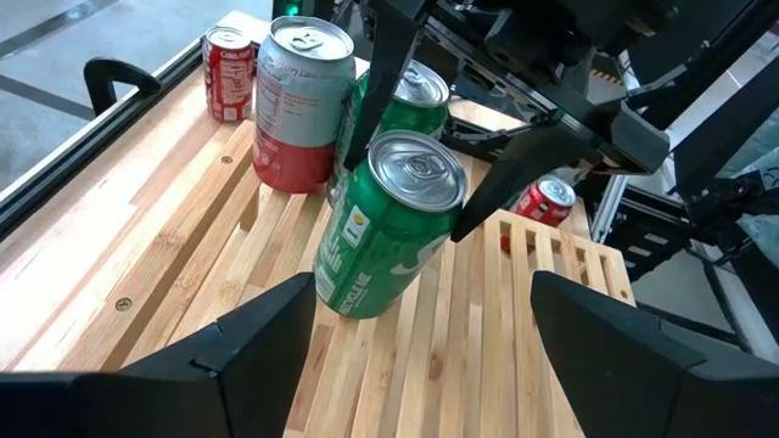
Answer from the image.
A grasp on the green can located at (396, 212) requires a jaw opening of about 5.8 cm.
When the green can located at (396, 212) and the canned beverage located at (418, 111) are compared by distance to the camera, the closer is the green can.
